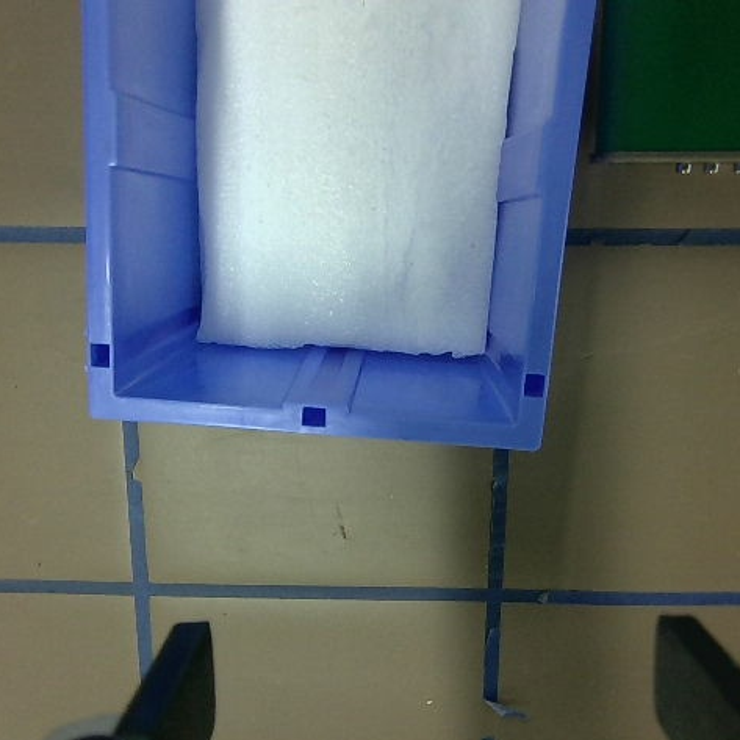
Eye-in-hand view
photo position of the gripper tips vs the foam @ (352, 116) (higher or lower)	lower
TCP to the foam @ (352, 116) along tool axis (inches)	10
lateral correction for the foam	left
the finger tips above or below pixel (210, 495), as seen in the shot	below
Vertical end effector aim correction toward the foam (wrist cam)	up
